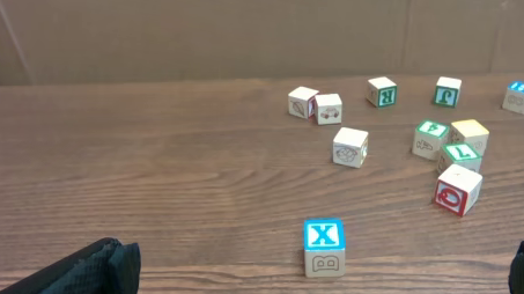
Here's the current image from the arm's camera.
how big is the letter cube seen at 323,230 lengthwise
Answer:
close to 4.1 centimeters
